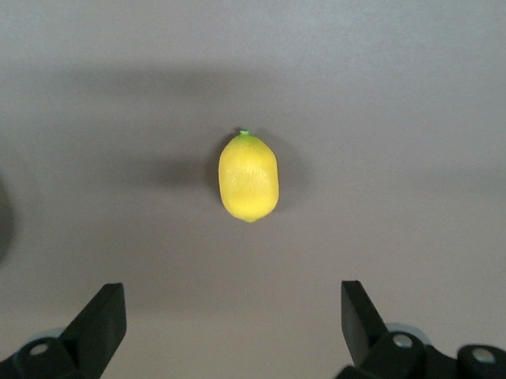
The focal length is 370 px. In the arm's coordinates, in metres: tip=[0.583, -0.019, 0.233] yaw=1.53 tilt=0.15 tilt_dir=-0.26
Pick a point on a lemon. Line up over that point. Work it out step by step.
Lemon: pixel (248, 179)
Where the gripper would land: (250, 164)
Gap right in the image ~ -0.001 m
Gap up in the image ~ -0.014 m
Image right, in the arm's axes = (cos(yaw), sin(yaw)) = (cos(1.53), sin(1.53)) = (0.041, 0.999)
Image up, in the arm's axes = (-sin(yaw), cos(yaw)) = (-0.999, 0.041)
Move = gap right * image right + gap up * image up = -0.001 * (0.041, 0.999) + (-0.014) * (-0.999, 0.041) = (0.014, -0.002) m
New position = tip + move = (0.583, -0.019) + (0.014, -0.002) = (0.597, -0.021) m
Distance to move = sqrt(0.014**2 + (-0.002)**2) = 0.014 m
Lined up before moving (within 0.02 m)? 0.014 < 0.02, so yes
